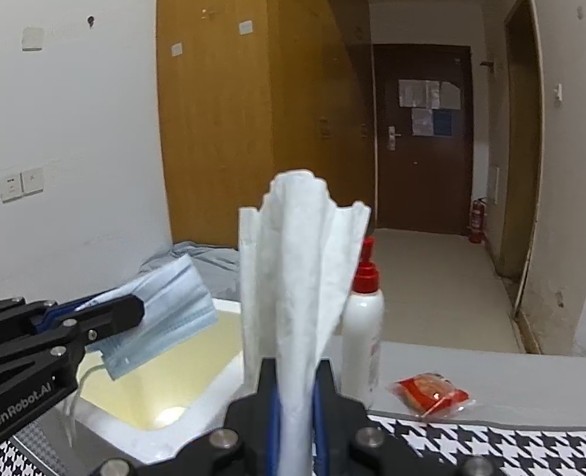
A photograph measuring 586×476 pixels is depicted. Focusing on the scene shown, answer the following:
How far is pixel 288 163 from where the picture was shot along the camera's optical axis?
1.561 meters

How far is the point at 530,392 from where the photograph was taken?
350mm

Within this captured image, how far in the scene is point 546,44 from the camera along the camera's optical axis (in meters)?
1.278

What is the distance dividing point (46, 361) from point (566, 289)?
1645 millimetres

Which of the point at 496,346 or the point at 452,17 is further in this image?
the point at 452,17

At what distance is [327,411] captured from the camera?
3.40 inches

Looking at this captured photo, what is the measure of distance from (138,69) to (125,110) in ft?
0.705

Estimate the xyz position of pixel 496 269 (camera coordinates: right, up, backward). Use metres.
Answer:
(1.670, -0.222, -2.581)

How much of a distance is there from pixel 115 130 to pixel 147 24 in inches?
22.62

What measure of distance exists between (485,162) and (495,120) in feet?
1.884

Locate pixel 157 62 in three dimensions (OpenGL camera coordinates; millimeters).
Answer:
(-639, 855, -1473)

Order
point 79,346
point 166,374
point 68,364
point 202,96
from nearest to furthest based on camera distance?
1. point 68,364
2. point 79,346
3. point 166,374
4. point 202,96

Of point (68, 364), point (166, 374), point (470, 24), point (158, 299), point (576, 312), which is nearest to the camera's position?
point (68, 364)

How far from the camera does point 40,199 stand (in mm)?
1011

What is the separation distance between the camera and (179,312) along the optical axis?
0.207 metres

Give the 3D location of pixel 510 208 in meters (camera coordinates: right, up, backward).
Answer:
(1.632, 0.266, -2.327)

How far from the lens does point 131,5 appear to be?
1242 millimetres

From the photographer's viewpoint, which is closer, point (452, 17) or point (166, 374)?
point (166, 374)

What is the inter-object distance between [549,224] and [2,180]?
2309 millimetres

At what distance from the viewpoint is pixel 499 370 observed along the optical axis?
40.3 cm

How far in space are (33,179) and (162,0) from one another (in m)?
1.059

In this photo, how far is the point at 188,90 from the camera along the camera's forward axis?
1.456 m

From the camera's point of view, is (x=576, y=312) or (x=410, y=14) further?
(x=410, y=14)
